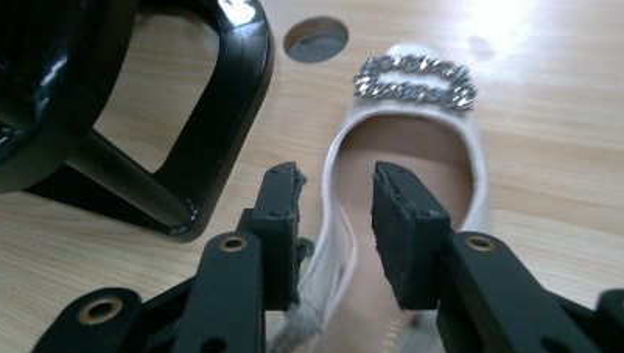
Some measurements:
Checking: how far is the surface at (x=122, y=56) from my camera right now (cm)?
Somewhere near 11.3 centimeters.
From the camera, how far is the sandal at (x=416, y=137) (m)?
I'd say 0.176 meters.
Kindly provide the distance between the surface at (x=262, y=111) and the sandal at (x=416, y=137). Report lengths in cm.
Best guess: 10.5 centimeters.
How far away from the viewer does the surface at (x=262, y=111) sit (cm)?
Its depth is about 22.8 centimeters.
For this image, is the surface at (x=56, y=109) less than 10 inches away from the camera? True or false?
True
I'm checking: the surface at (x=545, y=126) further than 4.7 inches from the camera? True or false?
True
